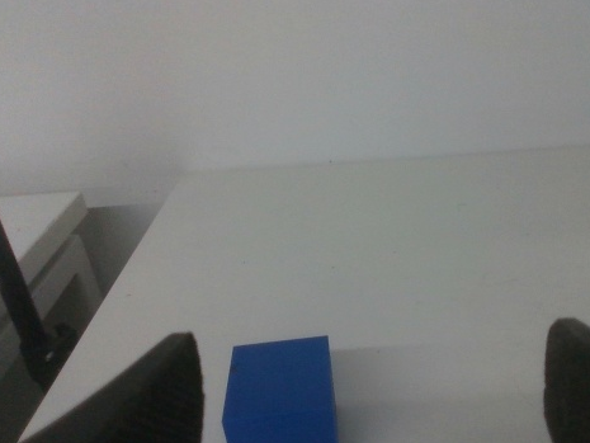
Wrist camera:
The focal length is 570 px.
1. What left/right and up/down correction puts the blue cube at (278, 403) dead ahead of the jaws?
0.042 m left / 0.105 m down
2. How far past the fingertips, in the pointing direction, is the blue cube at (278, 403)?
About 0.123 m
